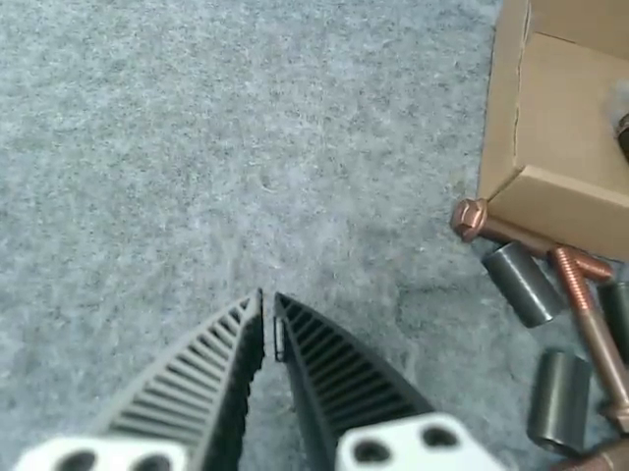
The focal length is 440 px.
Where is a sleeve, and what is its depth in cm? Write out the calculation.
Position in the image: (521, 285)
Edge pixels: (498, 249), (549, 321)
Size in the image = sqrt((549 - 498)**2 + (321 - 249)**2) = 88 px
Actual size ~ 3.5 cm
Depth = focal length * actual size / size in the image = 440 * 3.5 / 88 = 17.5 cm
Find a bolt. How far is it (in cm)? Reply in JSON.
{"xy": [511, 231], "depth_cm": 19.8}
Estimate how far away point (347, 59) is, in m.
0.244
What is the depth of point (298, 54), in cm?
23.8
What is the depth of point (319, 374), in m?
0.098
